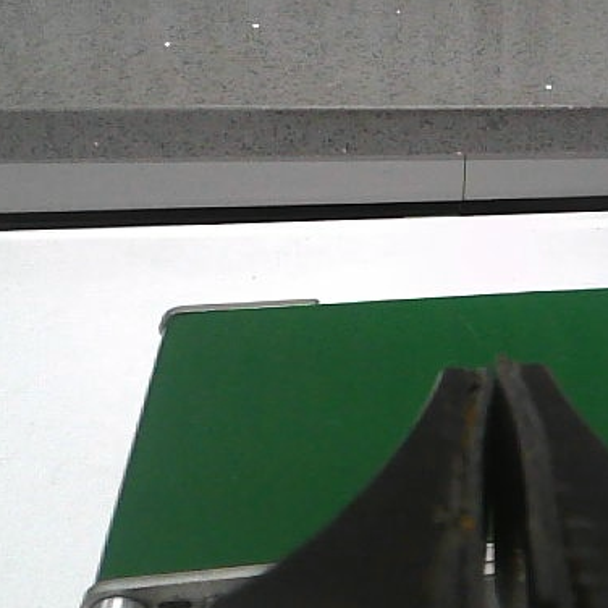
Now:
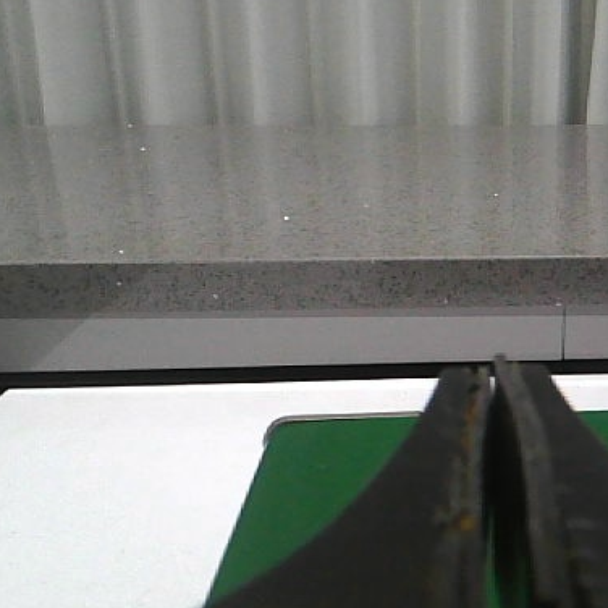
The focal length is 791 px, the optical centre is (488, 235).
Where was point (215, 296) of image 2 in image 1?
[96, 144]
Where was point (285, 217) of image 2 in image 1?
[166, 42]
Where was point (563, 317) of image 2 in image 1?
[464, 163]
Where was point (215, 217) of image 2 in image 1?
[87, 40]
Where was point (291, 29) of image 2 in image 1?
out of view
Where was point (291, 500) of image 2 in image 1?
[190, 406]
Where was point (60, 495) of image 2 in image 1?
out of view
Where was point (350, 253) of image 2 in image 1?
[239, 98]
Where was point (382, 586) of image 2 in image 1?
on the gripper
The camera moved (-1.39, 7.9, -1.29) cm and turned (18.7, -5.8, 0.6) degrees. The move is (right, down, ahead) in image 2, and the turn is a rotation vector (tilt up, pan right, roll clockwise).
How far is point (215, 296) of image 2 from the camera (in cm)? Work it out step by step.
In image 1: (96, 144)
Lens distortion: small
Without the rotation = (96, 144) rotated by (-18.7, 5.8, -0.6) degrees = (187, 407)
Disparity in y = 407 - 296 = 111 px
Pixels from centre = 407 - 235 = 172 px
Depth = (focal length * move down - pixels from centre * move ahead) / disparity = (791 * 7.9 - 172 * (-1.29)) / 111 = (6248.9 - (-221.88)) / 111 = 6470.78 / 111 = 58.3 cm
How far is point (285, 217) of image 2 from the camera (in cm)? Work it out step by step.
In image 1: (166, 42)
Lens distortion: small
Without the rotation = (166, 42) rotated by (-18.7, 5.8, -0.6) degrees = (262, 309)
Disparity in y = 309 - 217 = 92 px
Pixels from centre = 309 - 235 = 74 px
Depth = (focal length * move down - pixels from centre * move ahead) / disparity = (791 * 7.9 - 74 * (-1.29)) / 92 = (6248.9 - (-95.46)) / 92 = 6344.36 / 92 = 69.0 cm
